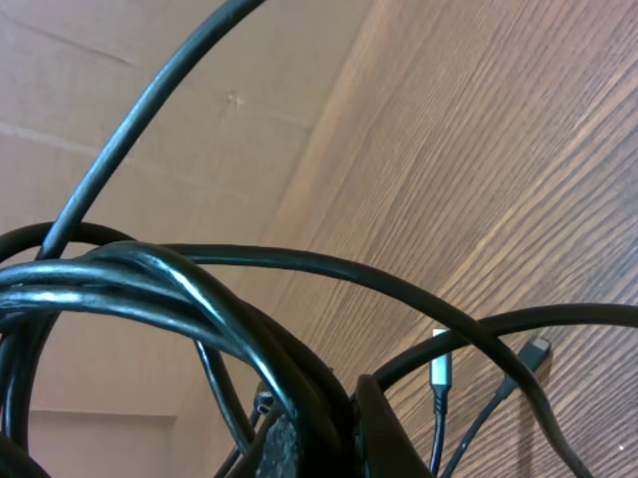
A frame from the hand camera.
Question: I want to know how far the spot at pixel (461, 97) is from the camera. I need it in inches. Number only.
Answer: 13.2

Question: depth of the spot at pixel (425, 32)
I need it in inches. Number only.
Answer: 15.8

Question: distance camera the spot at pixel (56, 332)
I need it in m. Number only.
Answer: 0.807

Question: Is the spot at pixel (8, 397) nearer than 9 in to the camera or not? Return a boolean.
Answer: true

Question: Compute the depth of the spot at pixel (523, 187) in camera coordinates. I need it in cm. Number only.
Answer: 26.5

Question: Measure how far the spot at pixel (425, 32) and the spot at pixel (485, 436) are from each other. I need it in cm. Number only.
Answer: 34.8

